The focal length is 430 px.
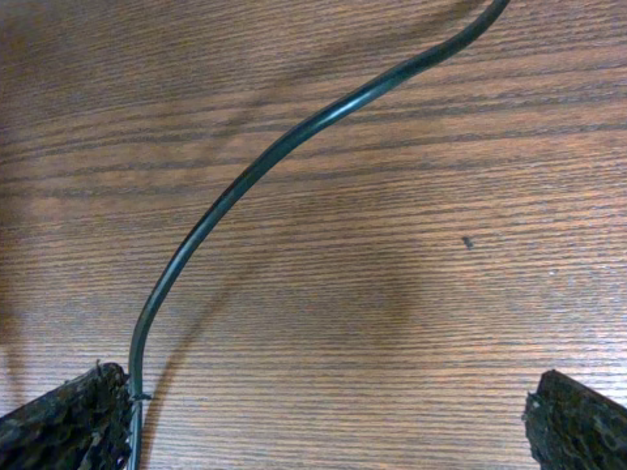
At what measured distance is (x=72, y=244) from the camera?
0.610 feet

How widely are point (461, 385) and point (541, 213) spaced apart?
6.4cm

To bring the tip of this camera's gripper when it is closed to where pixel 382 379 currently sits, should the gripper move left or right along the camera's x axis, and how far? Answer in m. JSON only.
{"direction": "right", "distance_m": 0.020}

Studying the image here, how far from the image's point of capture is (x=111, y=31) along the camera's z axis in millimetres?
188

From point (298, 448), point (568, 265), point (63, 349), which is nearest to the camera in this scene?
point (568, 265)

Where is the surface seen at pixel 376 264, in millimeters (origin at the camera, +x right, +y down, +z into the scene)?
(23, 11, 151)

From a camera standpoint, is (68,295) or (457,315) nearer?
(457,315)

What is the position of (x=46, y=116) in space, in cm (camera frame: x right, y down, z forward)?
(-11.9, -5.3, 19.4)

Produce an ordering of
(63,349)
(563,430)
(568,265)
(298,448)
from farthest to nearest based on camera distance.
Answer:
(63,349)
(298,448)
(568,265)
(563,430)

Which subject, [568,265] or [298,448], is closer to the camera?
[568,265]

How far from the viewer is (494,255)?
0.141m

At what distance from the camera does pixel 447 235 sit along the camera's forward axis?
145 mm

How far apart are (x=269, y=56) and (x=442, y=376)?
0.136m

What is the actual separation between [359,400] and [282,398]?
0.095 ft

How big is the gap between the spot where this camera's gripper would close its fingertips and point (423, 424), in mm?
67

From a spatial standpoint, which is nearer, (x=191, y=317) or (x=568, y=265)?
(x=568, y=265)

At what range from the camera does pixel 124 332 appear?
0.177m

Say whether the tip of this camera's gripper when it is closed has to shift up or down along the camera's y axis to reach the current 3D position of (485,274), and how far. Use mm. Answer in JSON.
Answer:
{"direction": "up", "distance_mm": 21}

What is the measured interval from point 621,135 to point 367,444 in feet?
0.443

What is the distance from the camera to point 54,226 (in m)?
0.189

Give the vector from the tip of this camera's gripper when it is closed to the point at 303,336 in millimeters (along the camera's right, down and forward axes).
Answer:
(-8, 3, 62)

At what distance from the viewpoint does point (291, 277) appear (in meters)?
0.159

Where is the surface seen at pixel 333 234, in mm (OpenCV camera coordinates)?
(8, 0, 156)

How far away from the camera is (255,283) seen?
0.535ft

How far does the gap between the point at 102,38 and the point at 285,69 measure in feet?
0.288

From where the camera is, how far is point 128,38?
7.28 inches

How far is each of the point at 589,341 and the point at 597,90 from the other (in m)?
0.082
